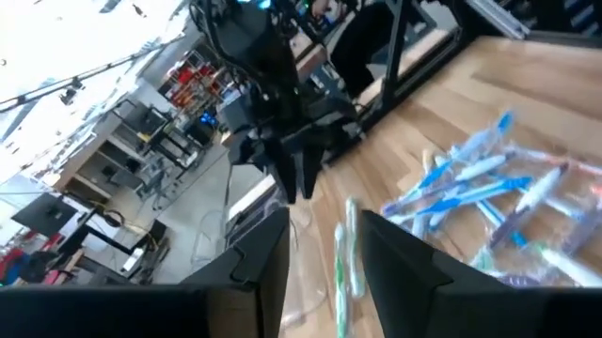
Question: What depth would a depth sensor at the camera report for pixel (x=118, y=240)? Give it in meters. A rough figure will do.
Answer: About 4.3 m.

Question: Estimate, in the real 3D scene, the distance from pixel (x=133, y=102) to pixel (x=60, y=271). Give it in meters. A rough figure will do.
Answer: About 3.3 m.

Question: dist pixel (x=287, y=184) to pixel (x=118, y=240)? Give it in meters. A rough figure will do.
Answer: About 4.8 m.

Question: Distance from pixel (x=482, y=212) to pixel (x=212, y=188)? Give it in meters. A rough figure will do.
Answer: About 4.4 m.

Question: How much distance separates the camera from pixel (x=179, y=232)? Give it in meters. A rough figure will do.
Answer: About 4.2 m.

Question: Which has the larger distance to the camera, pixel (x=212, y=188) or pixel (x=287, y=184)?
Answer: Pixel (x=212, y=188).

